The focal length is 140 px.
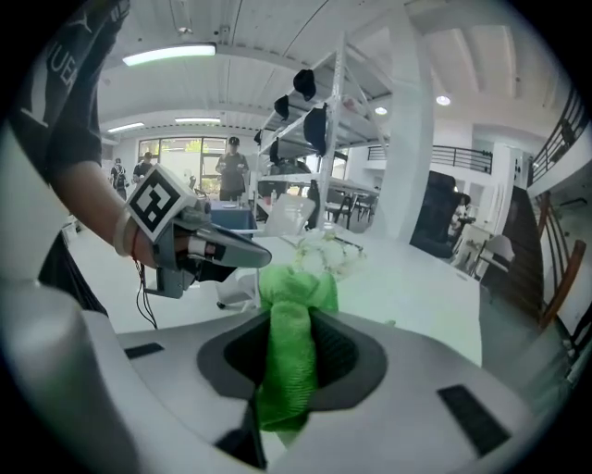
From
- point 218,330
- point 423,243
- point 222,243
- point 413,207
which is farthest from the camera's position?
point 423,243

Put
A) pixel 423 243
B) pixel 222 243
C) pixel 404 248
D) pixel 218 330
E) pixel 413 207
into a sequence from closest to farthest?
pixel 218 330 → pixel 222 243 → pixel 404 248 → pixel 413 207 → pixel 423 243

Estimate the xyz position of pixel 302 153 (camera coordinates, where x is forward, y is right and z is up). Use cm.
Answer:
(162.1, 4.9, 107.7)

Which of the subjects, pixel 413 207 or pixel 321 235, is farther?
pixel 413 207

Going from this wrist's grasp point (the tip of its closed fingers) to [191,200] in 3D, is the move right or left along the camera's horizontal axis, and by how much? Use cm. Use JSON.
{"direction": "left", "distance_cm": 12.8}

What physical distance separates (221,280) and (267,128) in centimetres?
229.9

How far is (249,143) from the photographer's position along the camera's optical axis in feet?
12.427

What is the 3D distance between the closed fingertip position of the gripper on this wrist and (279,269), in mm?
28

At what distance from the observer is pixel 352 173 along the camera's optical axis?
209.93 inches

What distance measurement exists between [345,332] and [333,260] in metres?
0.237

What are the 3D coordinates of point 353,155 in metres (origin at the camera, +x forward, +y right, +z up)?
(5.020, 2.256, 3.385)

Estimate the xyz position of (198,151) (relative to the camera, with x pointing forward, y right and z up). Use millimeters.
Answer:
(3426, -3207, 2732)

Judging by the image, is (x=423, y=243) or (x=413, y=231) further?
(x=423, y=243)

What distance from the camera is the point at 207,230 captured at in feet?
0.514

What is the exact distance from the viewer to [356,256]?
34.1cm

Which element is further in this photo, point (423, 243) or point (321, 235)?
point (423, 243)

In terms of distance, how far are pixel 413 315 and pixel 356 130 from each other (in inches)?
44.51

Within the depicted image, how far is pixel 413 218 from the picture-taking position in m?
0.759

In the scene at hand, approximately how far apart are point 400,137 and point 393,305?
93.6cm

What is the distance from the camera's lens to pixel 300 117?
1338 millimetres

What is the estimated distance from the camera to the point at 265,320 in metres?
0.080

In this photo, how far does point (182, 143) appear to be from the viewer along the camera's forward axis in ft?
10.124

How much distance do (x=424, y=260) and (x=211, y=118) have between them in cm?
514.0

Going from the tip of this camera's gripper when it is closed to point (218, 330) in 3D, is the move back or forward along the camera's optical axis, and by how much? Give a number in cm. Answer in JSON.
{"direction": "back", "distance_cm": 4.6}

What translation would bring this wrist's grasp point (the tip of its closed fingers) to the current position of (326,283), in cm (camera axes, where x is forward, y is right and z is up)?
(1.1, 3.1, 1.2)

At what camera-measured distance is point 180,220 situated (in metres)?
0.132

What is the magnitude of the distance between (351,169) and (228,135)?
4.775 m
